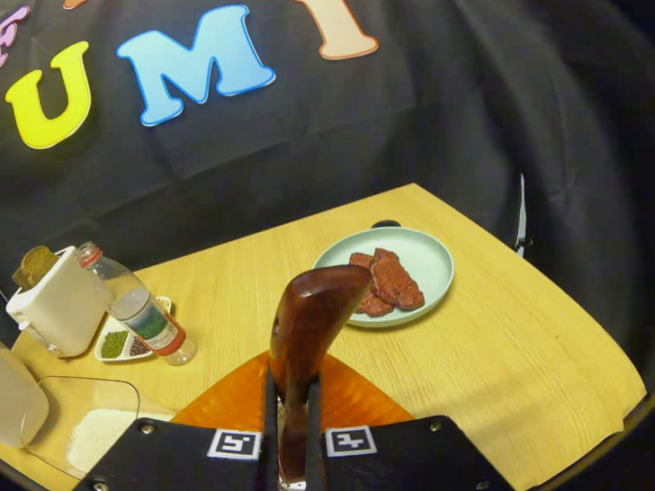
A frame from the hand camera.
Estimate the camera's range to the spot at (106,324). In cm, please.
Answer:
42.5 centimeters
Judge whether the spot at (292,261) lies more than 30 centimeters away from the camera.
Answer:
yes
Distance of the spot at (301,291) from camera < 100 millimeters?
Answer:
yes
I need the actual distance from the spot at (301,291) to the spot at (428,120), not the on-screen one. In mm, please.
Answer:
761 millimeters
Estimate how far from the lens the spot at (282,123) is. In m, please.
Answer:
0.635 meters
